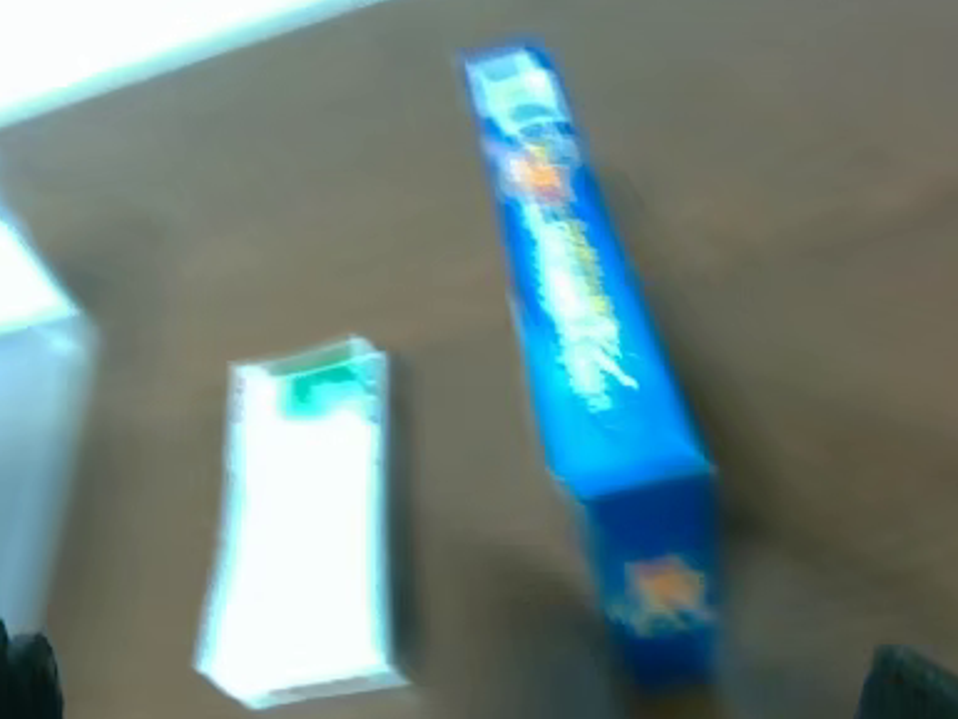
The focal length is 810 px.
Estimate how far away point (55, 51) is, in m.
0.56
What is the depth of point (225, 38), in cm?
56.3
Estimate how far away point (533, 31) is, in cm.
45.9
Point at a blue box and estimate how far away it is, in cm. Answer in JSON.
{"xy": [628, 461], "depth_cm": 14.5}
